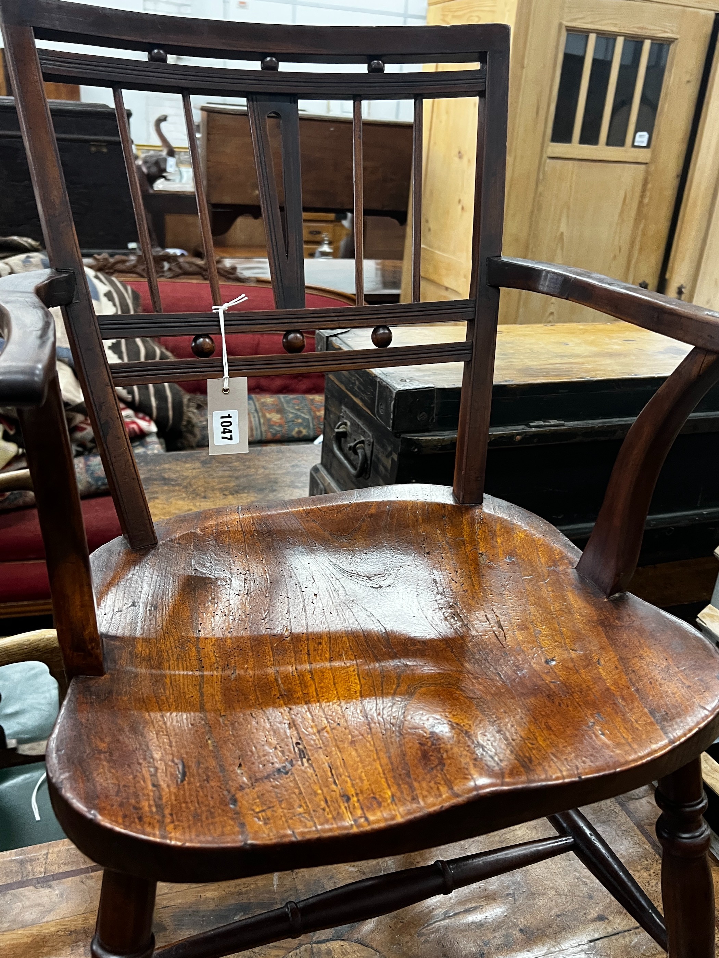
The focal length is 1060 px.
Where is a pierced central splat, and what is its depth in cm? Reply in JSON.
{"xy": [270, 196], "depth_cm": 91.8}
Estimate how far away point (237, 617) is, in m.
0.86
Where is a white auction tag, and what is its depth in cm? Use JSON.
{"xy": [227, 417], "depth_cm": 92.8}
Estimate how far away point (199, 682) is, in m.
0.78
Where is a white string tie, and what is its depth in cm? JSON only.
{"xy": [222, 333], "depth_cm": 90.1}
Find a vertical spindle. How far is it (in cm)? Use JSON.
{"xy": [137, 199], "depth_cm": 88.8}
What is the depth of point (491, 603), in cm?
88.2
